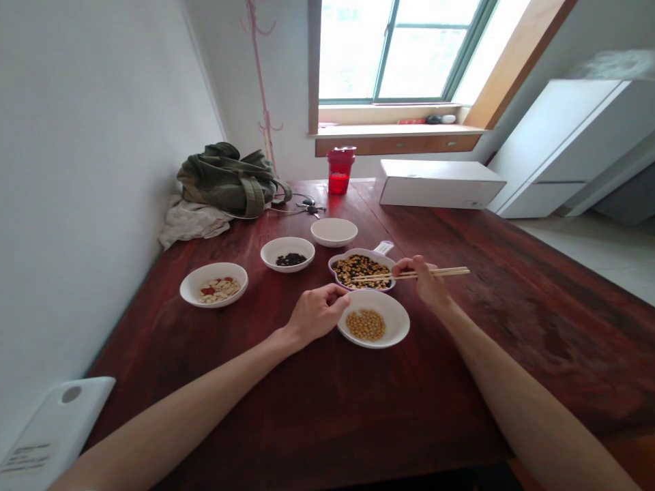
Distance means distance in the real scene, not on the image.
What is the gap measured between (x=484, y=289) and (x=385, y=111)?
7.537 ft

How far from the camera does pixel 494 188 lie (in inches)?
28.51

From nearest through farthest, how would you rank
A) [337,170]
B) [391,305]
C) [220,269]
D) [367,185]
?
1. [391,305]
2. [220,269]
3. [337,170]
4. [367,185]

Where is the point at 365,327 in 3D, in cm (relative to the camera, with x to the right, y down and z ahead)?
(6.5, 18.8, 38.7)

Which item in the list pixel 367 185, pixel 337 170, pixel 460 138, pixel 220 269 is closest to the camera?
pixel 220 269

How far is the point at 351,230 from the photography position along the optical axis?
54.9 centimetres

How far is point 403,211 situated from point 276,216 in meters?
0.417

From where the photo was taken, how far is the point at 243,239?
0.572 m

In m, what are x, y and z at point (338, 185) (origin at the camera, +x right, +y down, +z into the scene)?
(0.038, -0.286, 0.780)

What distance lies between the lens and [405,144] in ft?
6.488

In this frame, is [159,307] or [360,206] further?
[360,206]

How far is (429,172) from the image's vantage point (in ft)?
2.329

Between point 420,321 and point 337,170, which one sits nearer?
point 420,321

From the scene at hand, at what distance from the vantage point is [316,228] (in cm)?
54.5

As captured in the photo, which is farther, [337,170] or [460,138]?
[460,138]

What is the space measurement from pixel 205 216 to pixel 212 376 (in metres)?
0.477

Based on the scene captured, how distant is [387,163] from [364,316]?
2.328 ft

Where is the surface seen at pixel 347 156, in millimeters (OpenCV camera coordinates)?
(67, -397, 722)

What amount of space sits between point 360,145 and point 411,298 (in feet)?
6.355

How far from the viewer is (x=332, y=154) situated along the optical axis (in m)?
0.719

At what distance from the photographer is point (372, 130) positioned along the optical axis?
185.7 centimetres

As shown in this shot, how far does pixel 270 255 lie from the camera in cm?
50.1

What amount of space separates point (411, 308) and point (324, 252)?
0.834 ft
